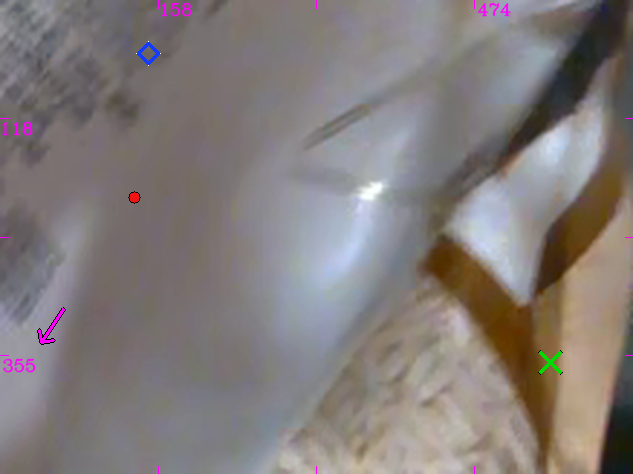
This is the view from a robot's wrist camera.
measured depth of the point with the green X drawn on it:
10.8 cm
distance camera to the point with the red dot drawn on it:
7.4 cm
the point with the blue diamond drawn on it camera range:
7.3 cm
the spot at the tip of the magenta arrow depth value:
7.5 cm
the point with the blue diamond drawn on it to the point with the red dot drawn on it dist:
1.1 cm
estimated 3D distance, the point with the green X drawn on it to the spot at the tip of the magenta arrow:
5.8 cm
